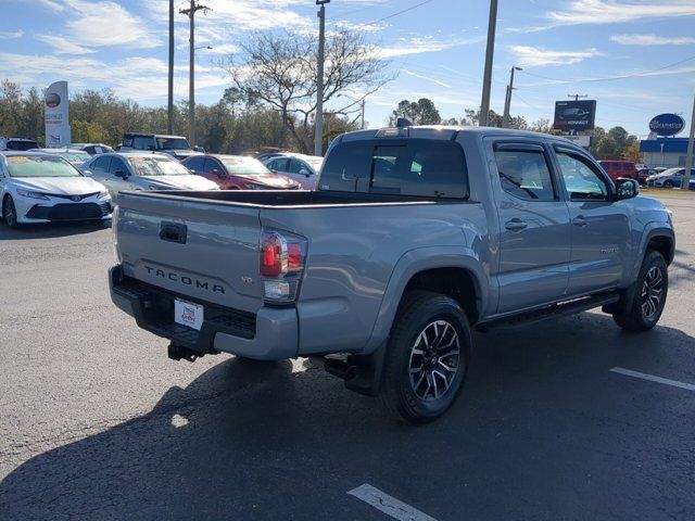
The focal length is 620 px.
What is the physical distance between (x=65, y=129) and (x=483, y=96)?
73.4 ft

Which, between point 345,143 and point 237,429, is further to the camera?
point 345,143

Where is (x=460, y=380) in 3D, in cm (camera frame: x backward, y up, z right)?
(-437, -84, 79)

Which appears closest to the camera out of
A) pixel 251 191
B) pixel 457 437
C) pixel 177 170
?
pixel 457 437

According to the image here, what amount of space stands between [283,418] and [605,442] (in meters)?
2.07

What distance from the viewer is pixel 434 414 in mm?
4129

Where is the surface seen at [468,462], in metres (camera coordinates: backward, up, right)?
(-3.62, -1.17, 0.70)

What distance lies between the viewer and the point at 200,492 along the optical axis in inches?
127

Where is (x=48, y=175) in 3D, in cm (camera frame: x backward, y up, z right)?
(-1324, 181, -635)

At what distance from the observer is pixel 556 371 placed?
5289mm

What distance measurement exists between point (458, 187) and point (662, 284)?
11.0 ft

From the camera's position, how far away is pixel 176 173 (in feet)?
49.8

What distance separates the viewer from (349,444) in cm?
383

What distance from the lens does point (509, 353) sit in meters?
5.79

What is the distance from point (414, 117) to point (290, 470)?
62.8m

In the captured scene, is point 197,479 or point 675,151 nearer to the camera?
point 197,479

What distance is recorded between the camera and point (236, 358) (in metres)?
5.34

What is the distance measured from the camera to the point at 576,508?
3174 millimetres

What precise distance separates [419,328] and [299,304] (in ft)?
3.08

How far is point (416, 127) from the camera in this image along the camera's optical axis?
4.95 metres

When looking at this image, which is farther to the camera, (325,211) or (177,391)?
(177,391)

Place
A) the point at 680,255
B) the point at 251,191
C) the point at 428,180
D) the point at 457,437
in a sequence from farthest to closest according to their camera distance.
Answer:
1. the point at 680,255
2. the point at 251,191
3. the point at 428,180
4. the point at 457,437

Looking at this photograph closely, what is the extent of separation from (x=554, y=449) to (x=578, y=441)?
238mm
